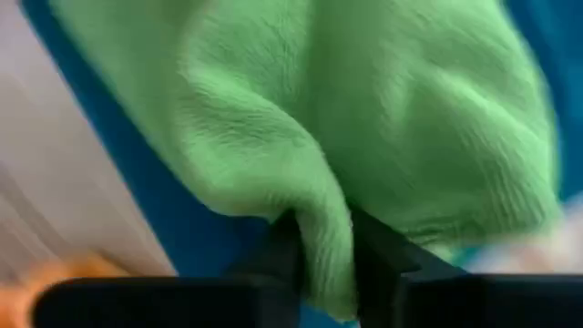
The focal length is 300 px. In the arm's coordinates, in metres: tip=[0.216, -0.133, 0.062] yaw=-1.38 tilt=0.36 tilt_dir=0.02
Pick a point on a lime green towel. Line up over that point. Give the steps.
Lime green towel: pixel (308, 104)
Where the gripper would land: (325, 215)
Error right in the image ≈ -0.007 m
Error up in the image ≈ 0.039 m
Image right, in the arm's axes = (cos(yaw), sin(yaw)) = (cos(-1.38), sin(-1.38)) = (0.190, -0.982)
Image up, in the arm's axes = (-sin(yaw), cos(yaw)) = (0.982, 0.190)
Move = error right * image right + error up * image up = -0.007 * (0.190, -0.982) + 0.039 * (0.982, 0.190) = (0.037, 0.014) m
New position = tip + move = (0.216, -0.133) + (0.037, 0.014) = (0.253, -0.119) m
Length of the move = sqrt(0.037^2 + 0.014^2) = 0.040 m
Lined up before moving (within 0.02 m)? 0.040 >= 0.02, so no
